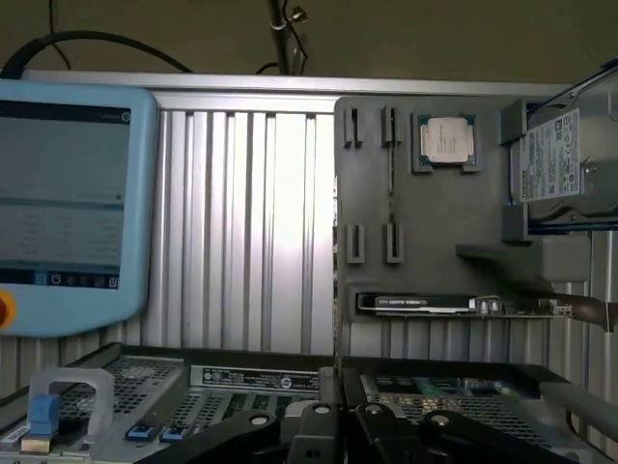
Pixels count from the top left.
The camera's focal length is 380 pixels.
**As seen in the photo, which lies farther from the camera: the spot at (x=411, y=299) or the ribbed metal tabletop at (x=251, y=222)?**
ribbed metal tabletop at (x=251, y=222)

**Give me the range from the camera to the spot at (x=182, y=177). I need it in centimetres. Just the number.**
37

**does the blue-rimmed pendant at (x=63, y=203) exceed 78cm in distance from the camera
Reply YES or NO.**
NO

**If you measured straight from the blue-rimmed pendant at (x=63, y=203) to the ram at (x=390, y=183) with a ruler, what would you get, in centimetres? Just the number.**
30

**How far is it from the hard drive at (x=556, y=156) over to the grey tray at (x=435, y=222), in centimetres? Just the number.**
11

